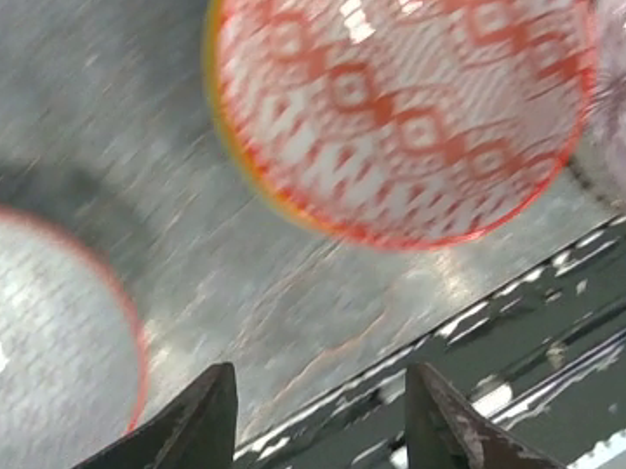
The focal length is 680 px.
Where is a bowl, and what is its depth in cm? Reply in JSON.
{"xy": [400, 65], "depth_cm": 25.4}
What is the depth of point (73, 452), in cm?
27.0
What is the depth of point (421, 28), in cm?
24.9
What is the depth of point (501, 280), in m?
0.335
